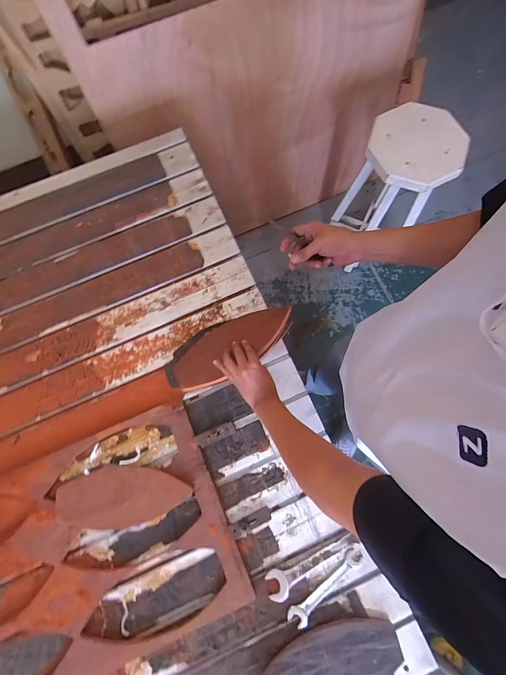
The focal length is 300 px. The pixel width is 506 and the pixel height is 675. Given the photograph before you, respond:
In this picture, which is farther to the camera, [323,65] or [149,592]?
[323,65]

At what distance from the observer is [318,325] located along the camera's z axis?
1.52 m

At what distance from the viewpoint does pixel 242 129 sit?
3.979 ft

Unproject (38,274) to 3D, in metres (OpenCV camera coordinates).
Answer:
(-0.570, -0.168, 0.804)

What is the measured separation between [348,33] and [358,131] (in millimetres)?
414

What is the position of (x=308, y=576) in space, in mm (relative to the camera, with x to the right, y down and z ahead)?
(118, 507, 642)

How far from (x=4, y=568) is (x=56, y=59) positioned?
1422 mm

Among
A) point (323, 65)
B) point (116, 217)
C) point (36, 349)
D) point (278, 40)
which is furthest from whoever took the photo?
point (323, 65)

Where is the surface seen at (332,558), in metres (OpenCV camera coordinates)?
(0.172, 0.476, 0.653)

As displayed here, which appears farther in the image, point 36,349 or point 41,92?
point 41,92

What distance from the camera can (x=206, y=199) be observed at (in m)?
0.85

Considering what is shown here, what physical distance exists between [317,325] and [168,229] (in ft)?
3.02

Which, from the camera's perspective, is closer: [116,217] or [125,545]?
[125,545]

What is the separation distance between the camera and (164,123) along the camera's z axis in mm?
1120

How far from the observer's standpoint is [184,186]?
86.3 cm

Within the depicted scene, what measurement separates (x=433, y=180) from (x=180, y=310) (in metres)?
0.93

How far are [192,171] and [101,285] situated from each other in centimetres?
40.7

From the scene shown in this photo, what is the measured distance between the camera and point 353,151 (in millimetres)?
1495

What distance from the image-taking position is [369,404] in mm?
392

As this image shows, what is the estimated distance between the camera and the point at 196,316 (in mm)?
777

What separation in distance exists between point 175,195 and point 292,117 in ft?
2.42

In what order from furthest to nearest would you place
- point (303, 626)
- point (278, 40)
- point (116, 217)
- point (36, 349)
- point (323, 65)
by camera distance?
point (323, 65) → point (278, 40) → point (116, 217) → point (36, 349) → point (303, 626)

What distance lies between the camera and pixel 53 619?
631 millimetres
